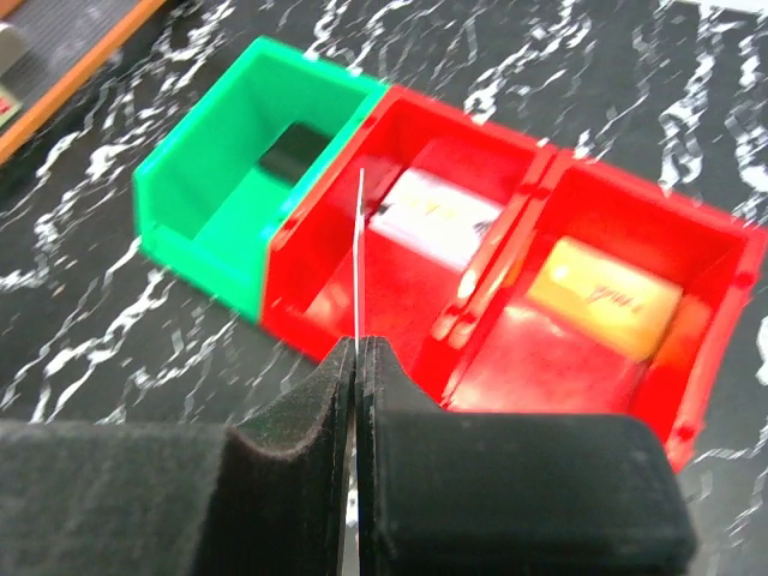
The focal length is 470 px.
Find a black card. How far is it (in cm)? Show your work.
Pixel: (294, 155)
Edge pixels: (273, 176), (312, 128)
Apparent span = √((312 - 273)² + (176 - 128)²) = 62 px
True span ≈ 5.4 cm
Distance = focal length × true span / apparent span = 470 × 5.4 / 62 = 40.9 cm
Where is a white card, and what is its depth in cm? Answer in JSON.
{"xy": [432, 216], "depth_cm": 35.7}
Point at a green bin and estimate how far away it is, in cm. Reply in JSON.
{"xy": [205, 193], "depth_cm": 37.2}
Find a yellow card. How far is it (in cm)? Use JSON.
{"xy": [606, 294], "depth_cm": 31.5}
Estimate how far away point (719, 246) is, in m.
0.258
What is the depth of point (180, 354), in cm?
34.9
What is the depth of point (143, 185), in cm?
32.2
